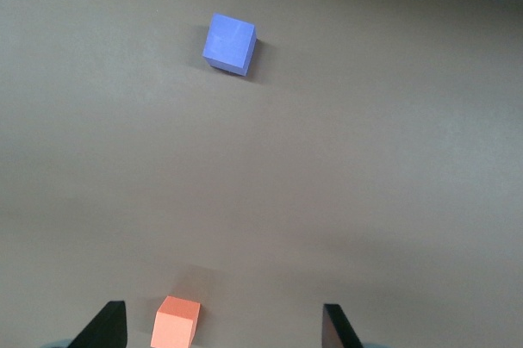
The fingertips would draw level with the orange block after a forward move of 351mm.
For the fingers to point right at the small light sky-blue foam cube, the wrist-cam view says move up.
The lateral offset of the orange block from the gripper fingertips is 102mm left.
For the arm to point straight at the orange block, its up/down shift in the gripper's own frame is 187mm down.
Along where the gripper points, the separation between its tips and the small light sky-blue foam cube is 324mm.
